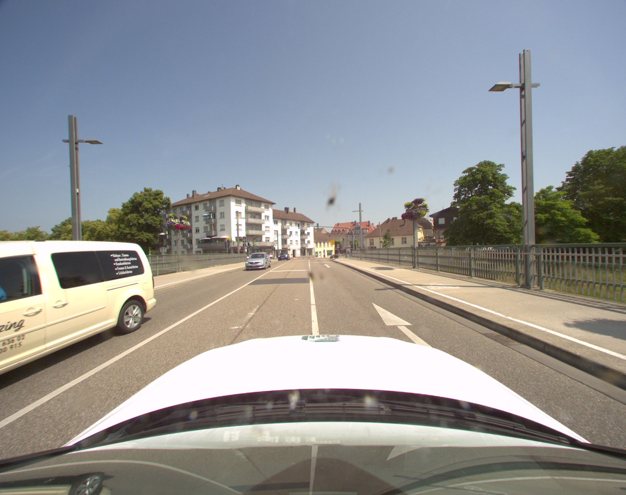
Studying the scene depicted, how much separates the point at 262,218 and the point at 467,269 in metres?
55.7

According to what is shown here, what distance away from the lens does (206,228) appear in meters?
57.1

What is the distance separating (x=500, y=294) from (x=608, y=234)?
4072 centimetres

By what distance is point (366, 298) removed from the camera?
23.1ft

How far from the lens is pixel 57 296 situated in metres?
3.27

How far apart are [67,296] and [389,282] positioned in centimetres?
925

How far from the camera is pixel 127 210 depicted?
183 feet

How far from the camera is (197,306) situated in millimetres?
6649

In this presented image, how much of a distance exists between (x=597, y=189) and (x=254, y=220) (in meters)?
57.9

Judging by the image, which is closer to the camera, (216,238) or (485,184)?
(485,184)

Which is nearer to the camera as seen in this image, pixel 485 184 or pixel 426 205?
pixel 426 205

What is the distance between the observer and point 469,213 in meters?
30.1

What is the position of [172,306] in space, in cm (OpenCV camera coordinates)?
(-412, 170, 667)

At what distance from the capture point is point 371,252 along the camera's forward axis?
81.2ft

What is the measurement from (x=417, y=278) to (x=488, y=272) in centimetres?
249

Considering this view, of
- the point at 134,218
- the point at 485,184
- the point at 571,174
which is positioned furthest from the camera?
the point at 134,218

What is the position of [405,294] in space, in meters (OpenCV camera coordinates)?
(2.85, 1.54, 7.56)

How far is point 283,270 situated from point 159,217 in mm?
54867

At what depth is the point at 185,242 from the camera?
2405 inches

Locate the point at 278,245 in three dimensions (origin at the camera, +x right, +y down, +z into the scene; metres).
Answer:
(-10.13, -0.24, 60.22)

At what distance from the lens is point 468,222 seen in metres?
32.0

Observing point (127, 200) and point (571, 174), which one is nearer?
point (571, 174)

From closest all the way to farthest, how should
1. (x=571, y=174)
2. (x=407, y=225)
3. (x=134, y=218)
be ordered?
1. (x=571, y=174)
2. (x=134, y=218)
3. (x=407, y=225)
